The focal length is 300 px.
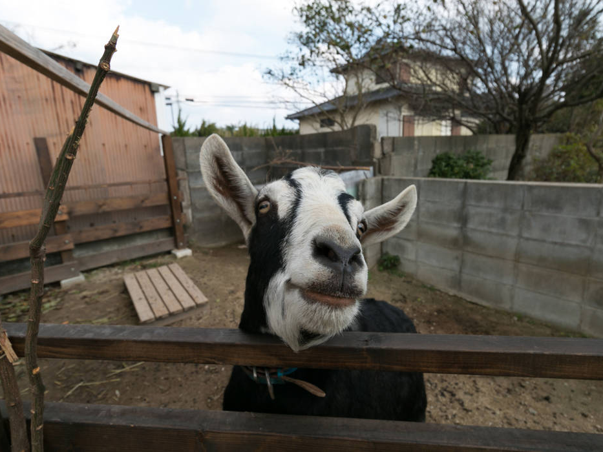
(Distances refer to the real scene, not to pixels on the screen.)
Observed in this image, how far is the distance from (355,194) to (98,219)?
5.08 metres

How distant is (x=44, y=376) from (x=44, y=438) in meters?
2.75

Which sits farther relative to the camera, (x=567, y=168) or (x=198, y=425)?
(x=567, y=168)

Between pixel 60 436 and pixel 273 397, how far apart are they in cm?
93

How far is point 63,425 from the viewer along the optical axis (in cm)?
132

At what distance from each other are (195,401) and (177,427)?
212cm

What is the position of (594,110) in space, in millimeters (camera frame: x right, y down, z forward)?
(10765, -4272, 11259)

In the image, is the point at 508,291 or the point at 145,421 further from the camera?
the point at 508,291

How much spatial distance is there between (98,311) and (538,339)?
5.35m

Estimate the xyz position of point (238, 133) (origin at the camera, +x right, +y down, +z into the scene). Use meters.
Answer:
(-1.84, -2.69, 8.82)

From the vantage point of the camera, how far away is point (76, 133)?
77 cm

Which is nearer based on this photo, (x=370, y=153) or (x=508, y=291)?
(x=508, y=291)

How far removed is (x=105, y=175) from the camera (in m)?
6.16

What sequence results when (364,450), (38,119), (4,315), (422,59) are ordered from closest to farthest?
(364,450), (4,315), (38,119), (422,59)

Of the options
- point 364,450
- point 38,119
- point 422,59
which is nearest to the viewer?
point 364,450

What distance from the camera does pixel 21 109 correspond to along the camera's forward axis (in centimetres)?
522

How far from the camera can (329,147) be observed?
662 cm

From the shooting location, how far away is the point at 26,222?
193 inches

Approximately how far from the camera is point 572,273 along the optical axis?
3.88m

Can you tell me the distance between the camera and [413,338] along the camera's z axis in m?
1.30

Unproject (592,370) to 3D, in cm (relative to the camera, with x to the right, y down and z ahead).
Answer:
(112, 56, 118)

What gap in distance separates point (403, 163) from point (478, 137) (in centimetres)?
310

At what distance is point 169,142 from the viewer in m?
6.29
